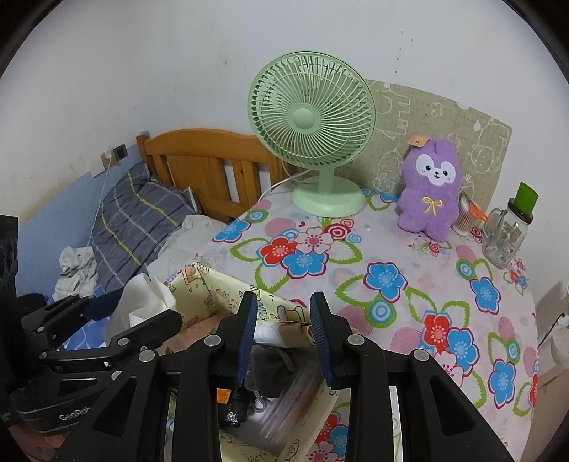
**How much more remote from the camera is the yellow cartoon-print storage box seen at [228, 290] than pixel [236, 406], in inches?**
2.4

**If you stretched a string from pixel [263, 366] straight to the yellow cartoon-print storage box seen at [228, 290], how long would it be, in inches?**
3.4

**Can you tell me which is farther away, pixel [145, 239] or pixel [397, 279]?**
pixel [145, 239]

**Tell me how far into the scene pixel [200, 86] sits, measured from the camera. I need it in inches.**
23.3

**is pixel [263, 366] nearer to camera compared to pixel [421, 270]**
yes

